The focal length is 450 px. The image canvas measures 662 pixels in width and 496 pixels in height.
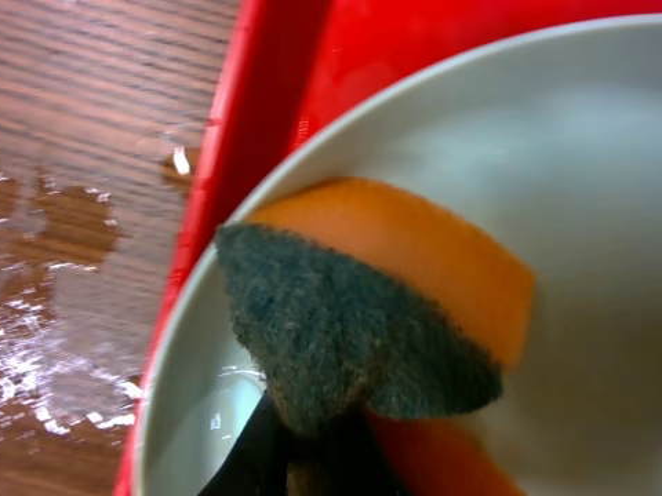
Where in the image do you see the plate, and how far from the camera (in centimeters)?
(642, 276), 9.9 centimeters

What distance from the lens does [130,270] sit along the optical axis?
0.107 meters

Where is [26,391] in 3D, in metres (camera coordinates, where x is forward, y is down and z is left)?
(0.112, 0.038, 0.079)

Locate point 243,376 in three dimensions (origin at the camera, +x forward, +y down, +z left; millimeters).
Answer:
(104, 30, 21)

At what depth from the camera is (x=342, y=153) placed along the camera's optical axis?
0.091 metres

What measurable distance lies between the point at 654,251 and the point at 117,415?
13.2 centimetres

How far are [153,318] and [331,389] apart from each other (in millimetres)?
55

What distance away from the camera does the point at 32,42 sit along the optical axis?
3.95 inches

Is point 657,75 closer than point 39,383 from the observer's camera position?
Yes

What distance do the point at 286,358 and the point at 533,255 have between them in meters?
0.058

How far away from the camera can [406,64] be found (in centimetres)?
9.7

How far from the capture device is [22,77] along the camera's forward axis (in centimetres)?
10.2

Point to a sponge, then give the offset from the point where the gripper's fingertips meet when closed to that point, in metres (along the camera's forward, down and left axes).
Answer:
(379,310), offset (-0.013, -0.023, -0.014)

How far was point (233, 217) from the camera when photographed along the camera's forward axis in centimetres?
9.2

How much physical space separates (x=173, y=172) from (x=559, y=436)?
10.9cm

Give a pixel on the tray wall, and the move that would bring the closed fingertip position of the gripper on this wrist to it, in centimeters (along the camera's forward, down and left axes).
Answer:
(269, 124), offset (0.2, -6.1, 0.8)

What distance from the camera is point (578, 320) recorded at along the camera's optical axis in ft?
0.331

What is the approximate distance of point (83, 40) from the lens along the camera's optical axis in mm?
100
